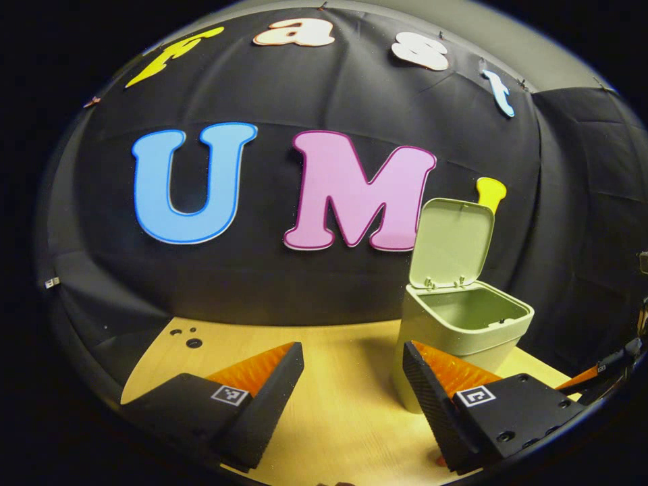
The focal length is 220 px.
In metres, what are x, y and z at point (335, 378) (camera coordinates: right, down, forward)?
(0.016, 0.356, 0.410)

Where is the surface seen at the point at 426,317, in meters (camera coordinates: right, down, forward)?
(0.148, 0.124, 0.272)

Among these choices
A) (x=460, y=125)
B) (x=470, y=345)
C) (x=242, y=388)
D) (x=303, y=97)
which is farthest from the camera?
(x=460, y=125)

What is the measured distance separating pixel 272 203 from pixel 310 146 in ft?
0.517

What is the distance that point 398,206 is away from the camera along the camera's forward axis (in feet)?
1.603

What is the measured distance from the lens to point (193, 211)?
41.0 cm

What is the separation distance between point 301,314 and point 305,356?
13.8cm

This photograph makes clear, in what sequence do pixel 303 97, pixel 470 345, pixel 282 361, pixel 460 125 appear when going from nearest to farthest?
pixel 282 361 < pixel 470 345 < pixel 303 97 < pixel 460 125

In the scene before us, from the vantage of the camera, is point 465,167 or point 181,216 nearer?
point 181,216

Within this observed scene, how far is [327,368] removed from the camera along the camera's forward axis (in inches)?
17.62

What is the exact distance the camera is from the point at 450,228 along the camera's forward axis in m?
0.367

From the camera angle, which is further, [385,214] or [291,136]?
[385,214]

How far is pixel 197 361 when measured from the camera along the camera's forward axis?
1.347 feet

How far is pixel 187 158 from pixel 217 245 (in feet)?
0.776

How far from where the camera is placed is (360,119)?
406 millimetres

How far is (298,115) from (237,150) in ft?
0.497

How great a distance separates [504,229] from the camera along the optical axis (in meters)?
0.571

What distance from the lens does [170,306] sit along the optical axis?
522 mm

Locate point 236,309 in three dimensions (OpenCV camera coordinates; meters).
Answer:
(-0.251, 0.207, 0.548)

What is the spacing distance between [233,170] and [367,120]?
316 millimetres

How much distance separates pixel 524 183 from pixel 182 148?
1.073m

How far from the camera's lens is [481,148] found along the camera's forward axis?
0.464 m
